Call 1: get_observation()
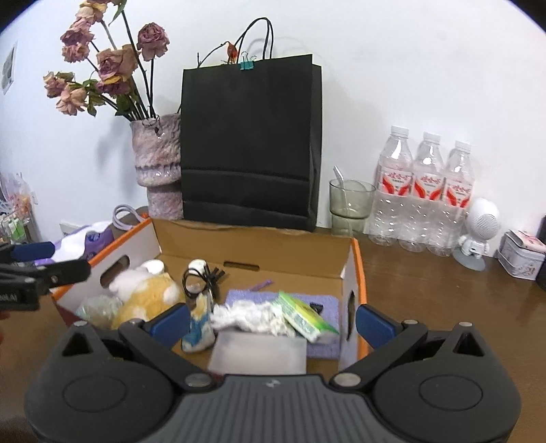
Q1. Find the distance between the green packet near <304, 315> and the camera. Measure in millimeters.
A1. 237

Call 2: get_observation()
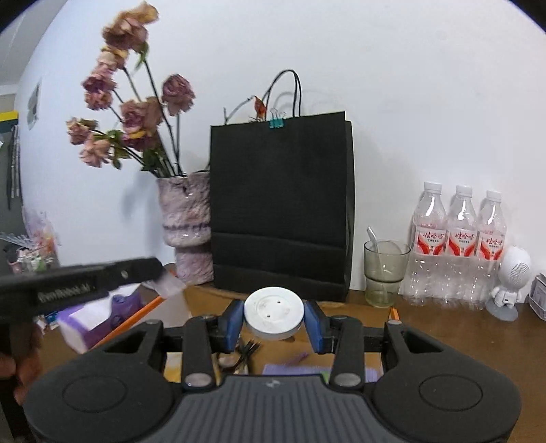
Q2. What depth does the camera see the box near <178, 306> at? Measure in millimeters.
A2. 381

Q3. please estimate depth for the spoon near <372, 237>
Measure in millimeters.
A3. 462

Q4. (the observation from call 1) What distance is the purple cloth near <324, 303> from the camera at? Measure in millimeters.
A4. 309

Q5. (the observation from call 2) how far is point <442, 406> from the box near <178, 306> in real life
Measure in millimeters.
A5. 398

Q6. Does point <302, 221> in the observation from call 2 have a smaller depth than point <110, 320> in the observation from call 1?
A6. no

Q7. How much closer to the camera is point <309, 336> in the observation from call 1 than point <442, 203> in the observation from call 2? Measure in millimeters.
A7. 140

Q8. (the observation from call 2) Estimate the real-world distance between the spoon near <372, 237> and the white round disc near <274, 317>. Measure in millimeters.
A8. 385

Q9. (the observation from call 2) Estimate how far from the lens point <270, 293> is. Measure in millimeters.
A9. 144

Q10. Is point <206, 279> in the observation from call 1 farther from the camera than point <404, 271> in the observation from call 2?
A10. no

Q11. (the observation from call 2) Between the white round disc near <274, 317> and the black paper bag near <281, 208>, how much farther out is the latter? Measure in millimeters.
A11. 274

